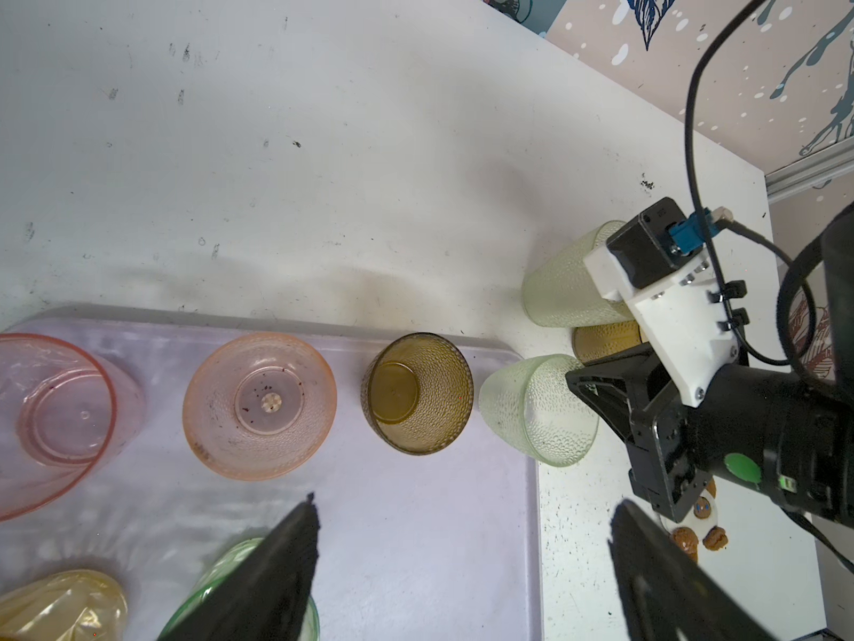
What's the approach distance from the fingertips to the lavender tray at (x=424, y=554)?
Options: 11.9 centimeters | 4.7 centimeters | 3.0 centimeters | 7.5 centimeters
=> 11.9 centimeters
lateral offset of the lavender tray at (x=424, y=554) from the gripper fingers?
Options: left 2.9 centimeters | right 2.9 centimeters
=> left 2.9 centimeters
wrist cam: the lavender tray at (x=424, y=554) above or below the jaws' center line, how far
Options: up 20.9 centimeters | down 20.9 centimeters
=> down 20.9 centimeters
